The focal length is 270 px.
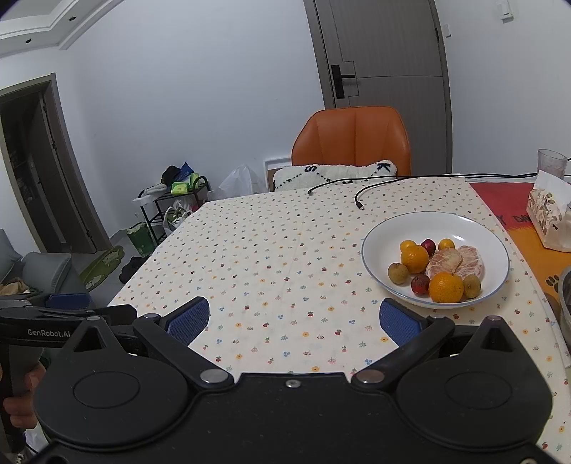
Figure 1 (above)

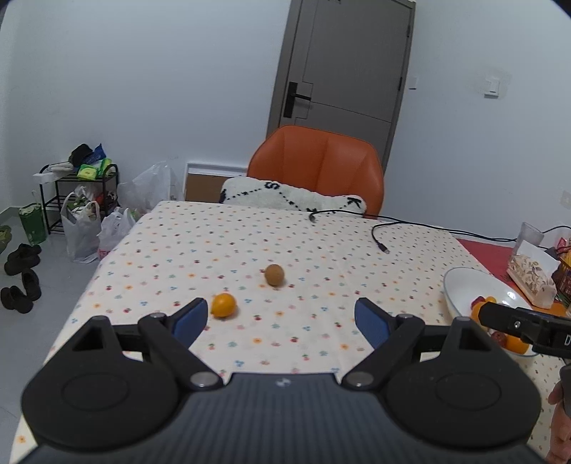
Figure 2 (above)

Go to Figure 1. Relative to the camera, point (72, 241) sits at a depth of 243.0 cm.
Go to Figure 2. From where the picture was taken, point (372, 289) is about 35.2 cm away.
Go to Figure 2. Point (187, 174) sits 157.6 cm from the camera.
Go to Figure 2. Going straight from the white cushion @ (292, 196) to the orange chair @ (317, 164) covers 18.5 cm.
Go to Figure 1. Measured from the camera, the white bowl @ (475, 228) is 33.7 cm away.
